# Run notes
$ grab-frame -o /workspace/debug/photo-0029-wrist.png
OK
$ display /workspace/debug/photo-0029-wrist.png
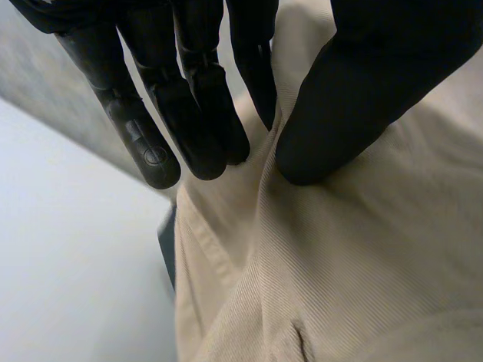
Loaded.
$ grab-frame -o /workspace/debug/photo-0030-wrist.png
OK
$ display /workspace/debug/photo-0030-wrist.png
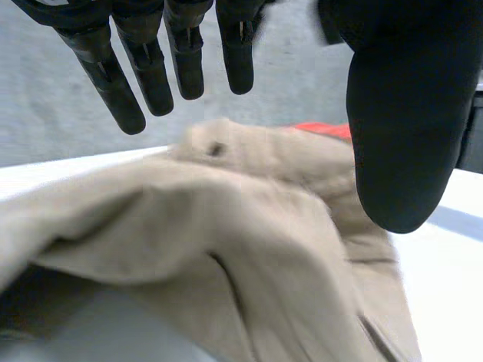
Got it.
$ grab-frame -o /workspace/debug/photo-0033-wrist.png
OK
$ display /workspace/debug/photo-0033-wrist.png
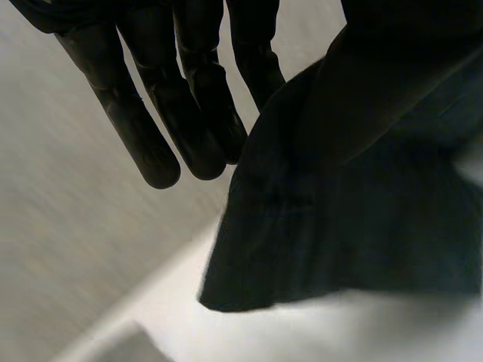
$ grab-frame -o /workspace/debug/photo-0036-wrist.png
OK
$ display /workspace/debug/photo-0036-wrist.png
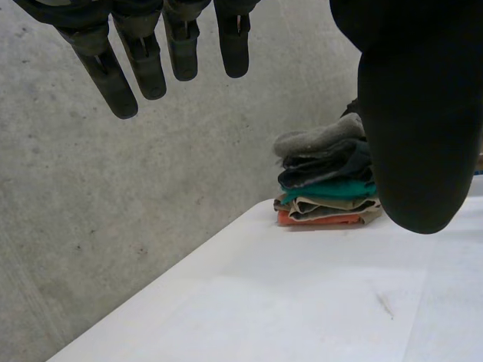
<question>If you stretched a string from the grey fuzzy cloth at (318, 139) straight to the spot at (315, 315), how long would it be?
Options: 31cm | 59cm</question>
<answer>31cm</answer>
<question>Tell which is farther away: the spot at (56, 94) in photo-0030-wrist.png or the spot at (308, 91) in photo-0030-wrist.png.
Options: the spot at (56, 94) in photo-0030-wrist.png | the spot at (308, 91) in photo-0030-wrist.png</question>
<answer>the spot at (308, 91) in photo-0030-wrist.png</answer>
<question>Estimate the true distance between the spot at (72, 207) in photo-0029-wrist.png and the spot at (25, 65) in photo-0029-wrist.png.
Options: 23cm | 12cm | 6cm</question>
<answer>23cm</answer>
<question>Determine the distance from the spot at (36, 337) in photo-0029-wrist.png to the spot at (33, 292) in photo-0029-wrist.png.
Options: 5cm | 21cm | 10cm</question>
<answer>5cm</answer>
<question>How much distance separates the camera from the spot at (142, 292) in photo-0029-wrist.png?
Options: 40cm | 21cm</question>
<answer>40cm</answer>
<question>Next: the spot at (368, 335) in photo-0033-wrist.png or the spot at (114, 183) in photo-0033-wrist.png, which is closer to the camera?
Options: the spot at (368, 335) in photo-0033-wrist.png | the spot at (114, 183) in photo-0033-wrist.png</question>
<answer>the spot at (368, 335) in photo-0033-wrist.png</answer>
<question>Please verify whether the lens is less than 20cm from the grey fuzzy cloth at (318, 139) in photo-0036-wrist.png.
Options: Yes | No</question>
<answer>No</answer>
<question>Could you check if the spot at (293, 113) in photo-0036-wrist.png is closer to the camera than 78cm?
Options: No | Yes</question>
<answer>No</answer>
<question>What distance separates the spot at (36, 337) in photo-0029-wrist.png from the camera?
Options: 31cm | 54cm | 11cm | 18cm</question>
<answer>31cm</answer>
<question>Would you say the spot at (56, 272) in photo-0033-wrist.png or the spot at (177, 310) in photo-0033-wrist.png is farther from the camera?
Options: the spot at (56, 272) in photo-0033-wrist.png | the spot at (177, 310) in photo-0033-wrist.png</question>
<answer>the spot at (56, 272) in photo-0033-wrist.png</answer>
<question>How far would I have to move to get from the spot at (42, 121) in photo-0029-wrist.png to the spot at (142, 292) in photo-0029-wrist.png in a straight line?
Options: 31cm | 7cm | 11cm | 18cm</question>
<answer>31cm</answer>
